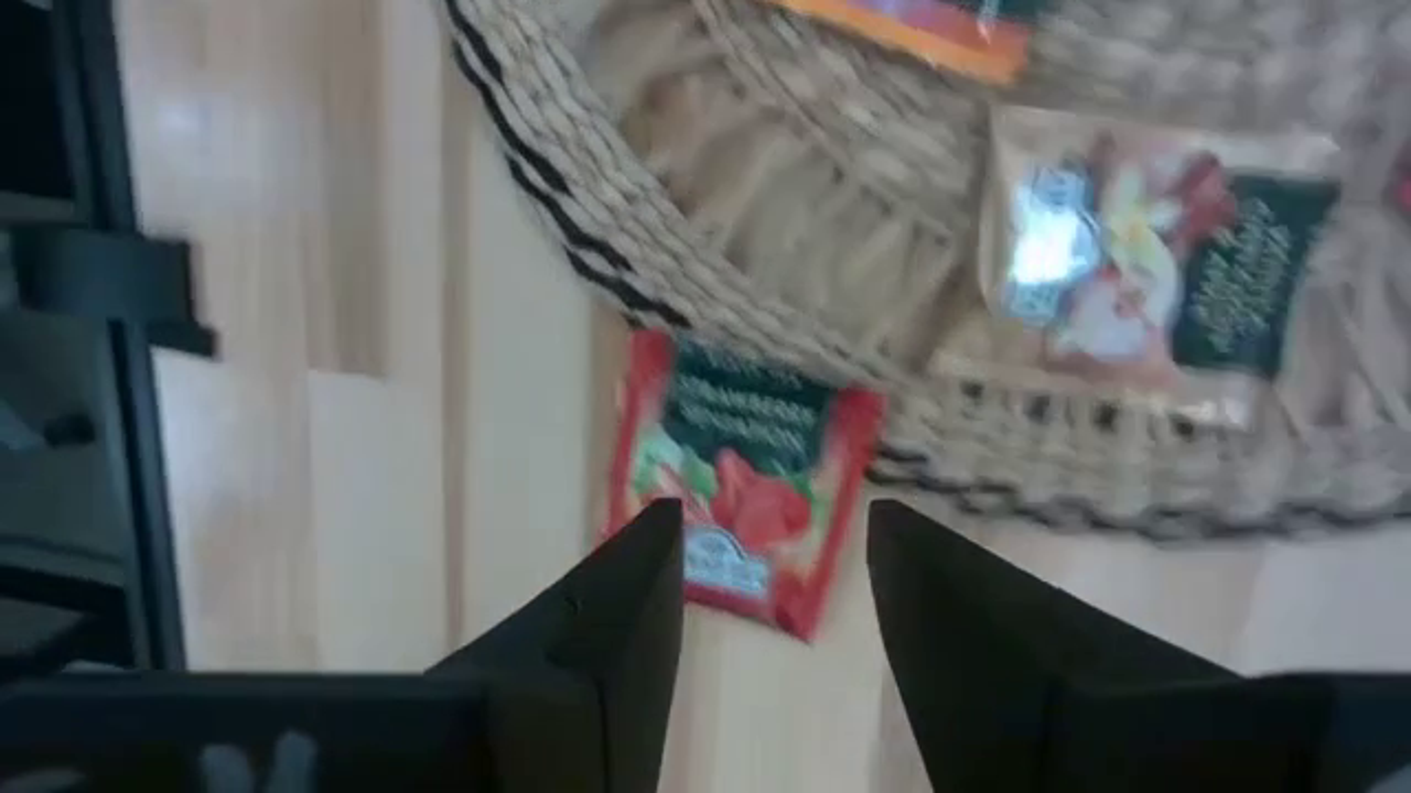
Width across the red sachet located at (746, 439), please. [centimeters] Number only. 6.5
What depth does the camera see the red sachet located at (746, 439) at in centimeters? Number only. 18.5
